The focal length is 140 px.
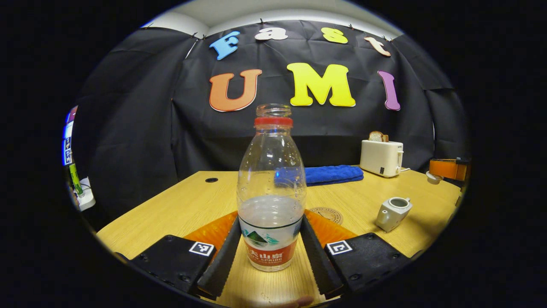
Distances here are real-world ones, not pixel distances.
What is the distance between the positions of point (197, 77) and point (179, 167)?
0.596m

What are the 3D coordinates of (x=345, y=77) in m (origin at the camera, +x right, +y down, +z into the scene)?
(0.388, -0.479, 0.537)

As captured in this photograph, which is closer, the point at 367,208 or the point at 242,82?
the point at 367,208

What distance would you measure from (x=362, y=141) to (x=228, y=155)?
2.141 ft

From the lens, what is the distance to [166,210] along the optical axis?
234mm

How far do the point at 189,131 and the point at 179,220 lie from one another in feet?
1.876

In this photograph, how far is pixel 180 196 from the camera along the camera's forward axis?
32.0cm

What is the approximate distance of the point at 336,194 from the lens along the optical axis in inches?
13.01

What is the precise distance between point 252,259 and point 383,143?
1.884 ft

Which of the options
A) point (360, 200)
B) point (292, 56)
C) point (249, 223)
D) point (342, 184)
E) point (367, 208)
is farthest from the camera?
point (292, 56)

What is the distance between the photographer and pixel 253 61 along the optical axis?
22.69 inches

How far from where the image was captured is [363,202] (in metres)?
0.266

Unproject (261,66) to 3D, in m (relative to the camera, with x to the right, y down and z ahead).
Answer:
(-0.058, -0.540, 0.573)

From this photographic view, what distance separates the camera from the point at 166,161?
554 mm

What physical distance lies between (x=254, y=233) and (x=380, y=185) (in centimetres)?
44.7

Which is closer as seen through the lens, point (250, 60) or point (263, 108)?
point (263, 108)

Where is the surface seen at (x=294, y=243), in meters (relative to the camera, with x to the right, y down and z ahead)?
(0.021, 0.095, 0.107)

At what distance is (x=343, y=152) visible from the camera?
59.6 cm

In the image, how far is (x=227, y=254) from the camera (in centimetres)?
6.9

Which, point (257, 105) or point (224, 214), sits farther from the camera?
point (257, 105)

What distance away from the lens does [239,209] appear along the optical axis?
10.5cm

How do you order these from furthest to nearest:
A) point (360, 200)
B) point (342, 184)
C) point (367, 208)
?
1. point (342, 184)
2. point (360, 200)
3. point (367, 208)

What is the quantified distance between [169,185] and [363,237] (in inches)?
31.23
